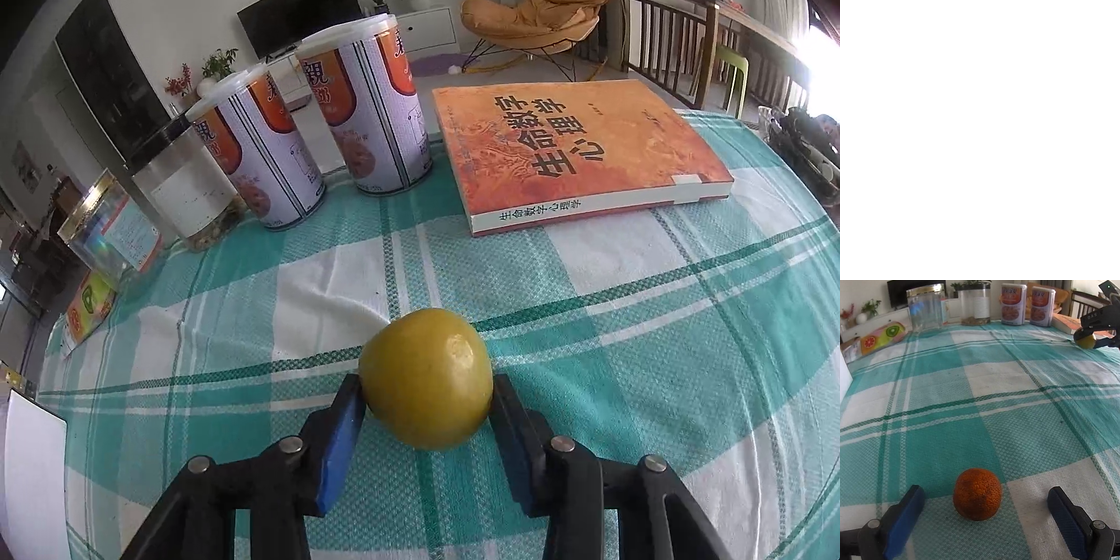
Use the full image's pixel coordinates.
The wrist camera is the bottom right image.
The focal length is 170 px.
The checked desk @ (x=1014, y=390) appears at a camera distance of 7.5 inches.
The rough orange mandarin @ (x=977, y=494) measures 1.1 inches across.
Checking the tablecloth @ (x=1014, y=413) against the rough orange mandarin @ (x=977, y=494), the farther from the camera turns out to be the tablecloth.
